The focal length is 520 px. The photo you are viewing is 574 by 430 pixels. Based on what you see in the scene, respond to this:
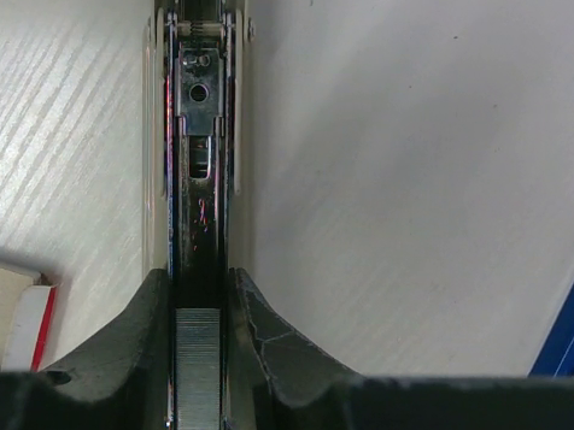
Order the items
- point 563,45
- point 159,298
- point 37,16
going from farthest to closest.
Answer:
point 563,45, point 37,16, point 159,298

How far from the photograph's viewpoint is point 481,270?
17.3 centimetres

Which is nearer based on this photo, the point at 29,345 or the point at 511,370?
the point at 29,345

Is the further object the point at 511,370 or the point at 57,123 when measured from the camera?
the point at 511,370

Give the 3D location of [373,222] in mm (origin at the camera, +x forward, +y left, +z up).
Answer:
(165, -25, -2)

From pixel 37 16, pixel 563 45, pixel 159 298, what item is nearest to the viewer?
pixel 159 298

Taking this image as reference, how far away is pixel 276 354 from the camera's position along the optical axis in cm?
8.5

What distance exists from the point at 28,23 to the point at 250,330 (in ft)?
0.365

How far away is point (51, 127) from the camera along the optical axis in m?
0.146

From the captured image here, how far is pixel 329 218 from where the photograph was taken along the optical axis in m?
0.163

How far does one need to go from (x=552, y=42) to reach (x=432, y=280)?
77 mm

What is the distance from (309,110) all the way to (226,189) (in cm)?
4.4

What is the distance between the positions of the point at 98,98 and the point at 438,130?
10.1 centimetres

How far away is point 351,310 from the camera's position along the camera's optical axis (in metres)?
0.169

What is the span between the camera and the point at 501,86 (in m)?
0.163

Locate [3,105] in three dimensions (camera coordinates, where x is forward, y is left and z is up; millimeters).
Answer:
(143, 84, 33)

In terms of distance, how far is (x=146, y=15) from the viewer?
0.145m

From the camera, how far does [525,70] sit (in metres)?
0.163

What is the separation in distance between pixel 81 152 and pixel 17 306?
51 mm

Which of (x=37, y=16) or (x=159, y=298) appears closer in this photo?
(x=159, y=298)

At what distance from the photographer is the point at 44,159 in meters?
0.148

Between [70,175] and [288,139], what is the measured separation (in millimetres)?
66

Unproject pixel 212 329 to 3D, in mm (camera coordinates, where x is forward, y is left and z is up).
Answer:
(127, 18, -28)
